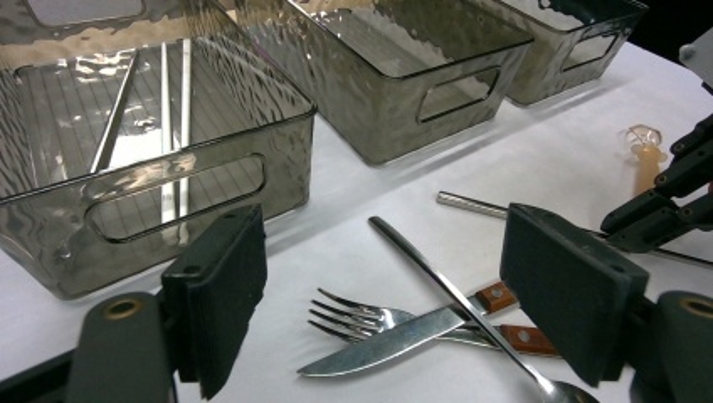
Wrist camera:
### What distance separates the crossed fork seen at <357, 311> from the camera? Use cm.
19.8cm.

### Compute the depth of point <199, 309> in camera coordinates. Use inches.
2.6in.

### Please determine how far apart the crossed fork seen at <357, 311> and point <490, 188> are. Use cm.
14.8cm.

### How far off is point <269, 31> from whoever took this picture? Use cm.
33.3cm.

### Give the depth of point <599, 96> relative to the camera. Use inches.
15.5in.

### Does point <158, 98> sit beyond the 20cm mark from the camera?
Yes.

